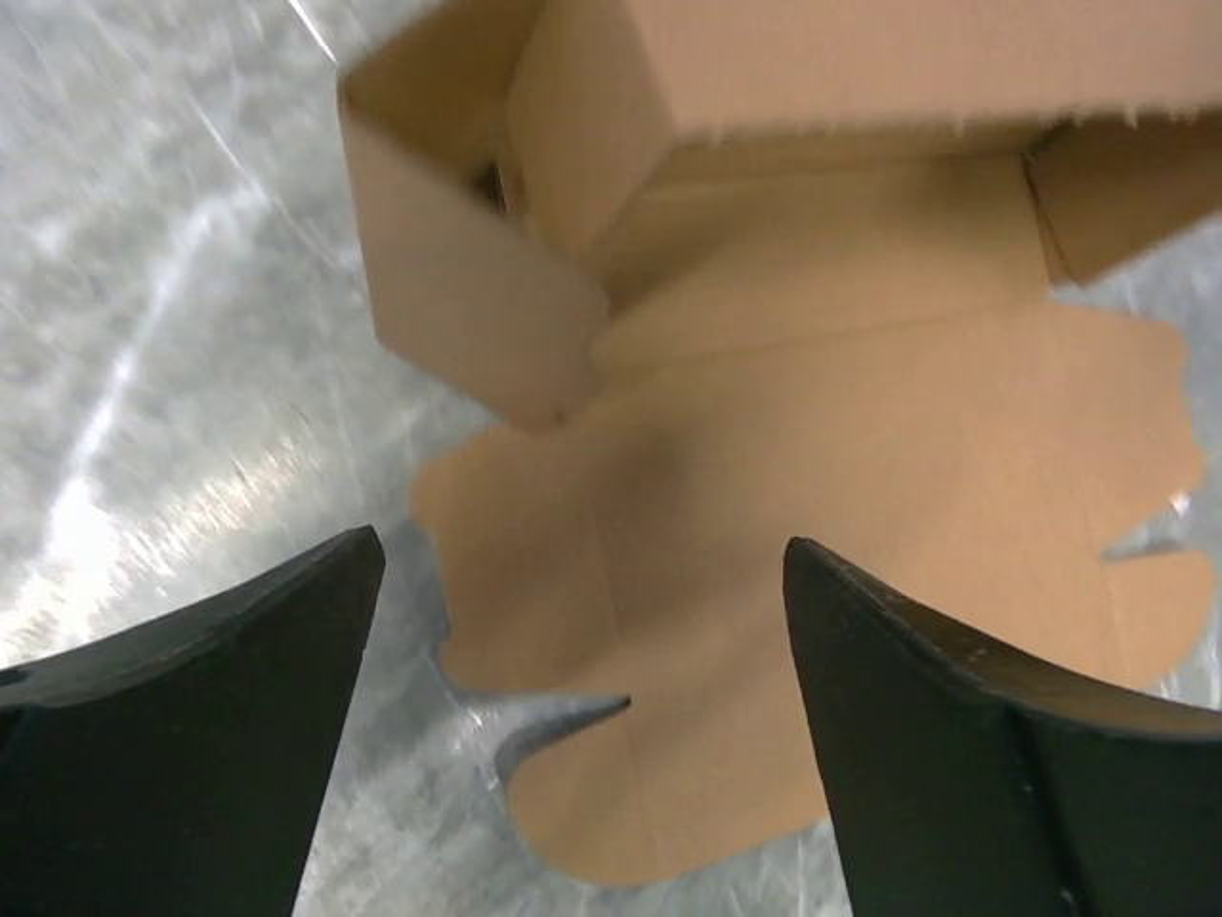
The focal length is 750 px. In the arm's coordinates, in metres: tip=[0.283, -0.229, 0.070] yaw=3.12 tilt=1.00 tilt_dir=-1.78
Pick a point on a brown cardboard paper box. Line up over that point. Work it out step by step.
Brown cardboard paper box: pixel (749, 310)
Where the gripper would land: (531, 547)
Offset right in the picture ≈ 0.063 m
Offset up in the picture ≈ 0.069 m
Picture right, in the arm's axes = (cos(yaw), sin(yaw)) = (cos(3.12), sin(3.12)) = (-1.000, 0.022)
Picture up, in the arm's axes = (-sin(yaw), cos(yaw)) = (-0.022, -1.000)
Move = offset right × picture right + offset up × picture up = 0.063 × (-1.000, 0.022) + 0.069 × (-0.022, -1.000) = (-0.065, -0.068) m
New position = tip + move = (0.283, -0.229) + (-0.065, -0.068) = (0.218, -0.297) m
Distance to move = √((-0.065)² + (-0.068)²) = 0.094 m
Lined up before the move (within 0.02 m)? 0.094 ≥ 0.02, so no
